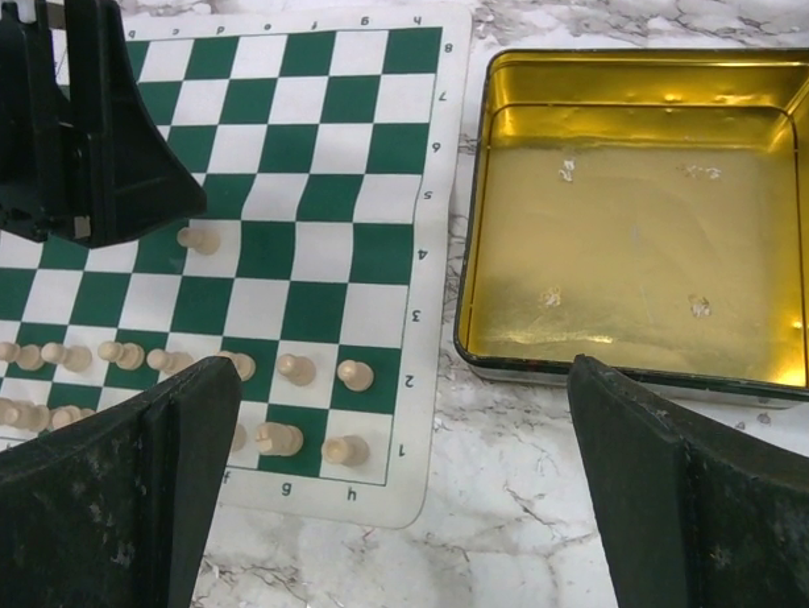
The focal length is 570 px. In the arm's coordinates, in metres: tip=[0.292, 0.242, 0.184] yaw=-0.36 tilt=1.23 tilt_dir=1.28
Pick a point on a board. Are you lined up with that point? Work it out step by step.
Board: at (303, 102)
Where the gripper would land if lowered vertically: (469, 440)
Gap right in the picture ≈ -0.102 m
Gap up in the picture ≈ 0.221 m
Picture right, in the arm's axes = (cos(yaw), sin(yaw)) = (cos(-0.36), sin(-0.36)) = (0.936, -0.352)
Picture up, in the arm's axes = (-sin(yaw), cos(yaw)) = (0.352, 0.936)
Move = gap right × picture right + gap up × picture up = -0.102 × (0.936, -0.352) + 0.221 × (0.352, 0.936) = (-0.018, 0.243) m
New position = tip + move = (0.292, 0.242) + (-0.018, 0.243) = (0.274, 0.485) m
Distance to move = √((-0.018)² + 0.243²) = 0.244 m
Lined up (within 0.02 m)? 0.244 ≥ 0.02, so no
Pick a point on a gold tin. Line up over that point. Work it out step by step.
Gold tin: at (660, 257)
Where the gripper would land if lowered vertically: (469, 440)
Gap right in the picture ≈ 0.108 m
Gap up in the picture ≈ 0.092 m
Picture right, in the arm's axes = (cos(yaw), sin(yaw)) = (cos(-0.36), sin(-0.36)) = (0.936, -0.352)
Picture up, in the arm's axes = (-sin(yaw), cos(yaw)) = (0.352, 0.936)
Move = gap right × picture right + gap up × picture up = 0.108 × (0.936, -0.352) + 0.092 × (0.352, 0.936) = (0.133, 0.048) m
New position = tip + move = (0.292, 0.242) + (0.133, 0.048) = (0.425, 0.290) m
Distance to move = √(0.133² + 0.048²) = 0.141 m
Lined up before moving (within 0.02 m)? 0.141 ≥ 0.02, so no
